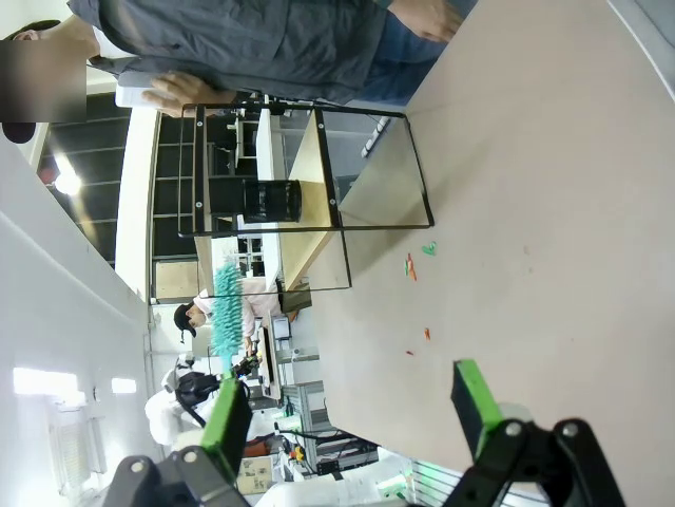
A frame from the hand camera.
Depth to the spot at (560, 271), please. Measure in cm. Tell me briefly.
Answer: The depth of the spot at (560, 271) is 33.5 cm.
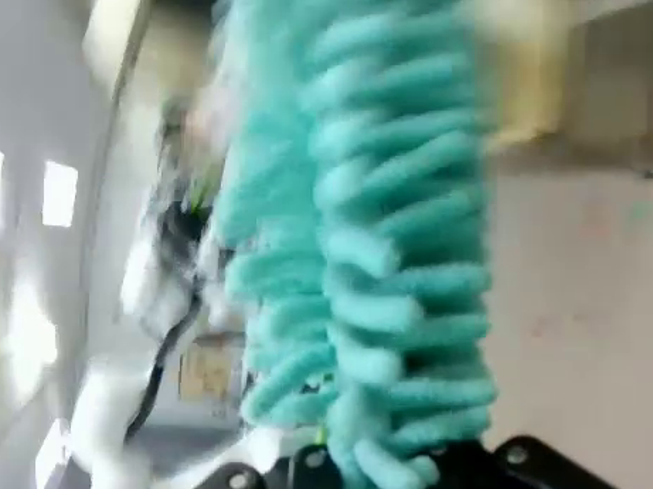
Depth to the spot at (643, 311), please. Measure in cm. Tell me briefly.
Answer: The depth of the spot at (643, 311) is 42.9 cm.
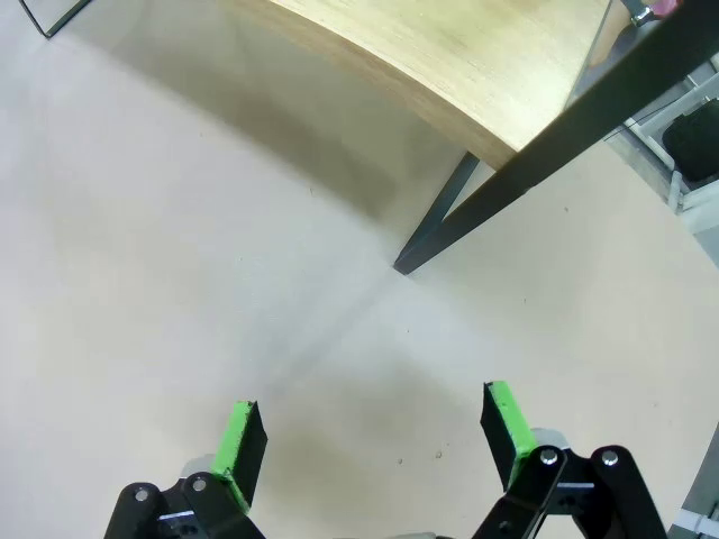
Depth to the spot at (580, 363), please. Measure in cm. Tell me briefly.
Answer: The depth of the spot at (580, 363) is 27.1 cm.
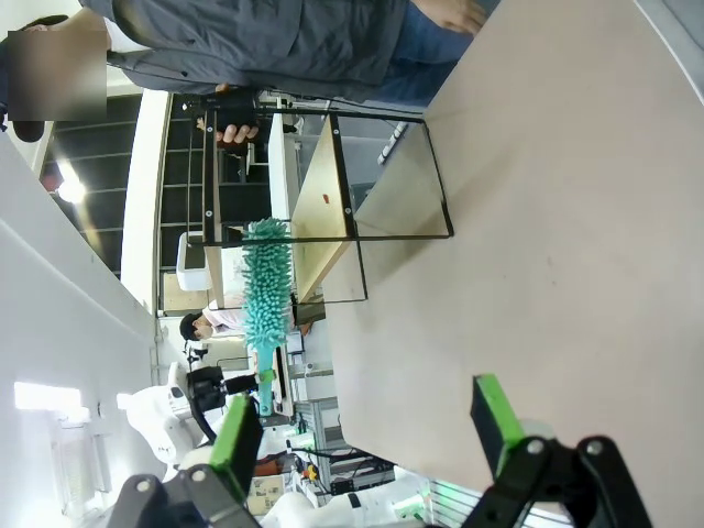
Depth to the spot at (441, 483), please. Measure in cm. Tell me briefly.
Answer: The depth of the spot at (441, 483) is 87.6 cm.
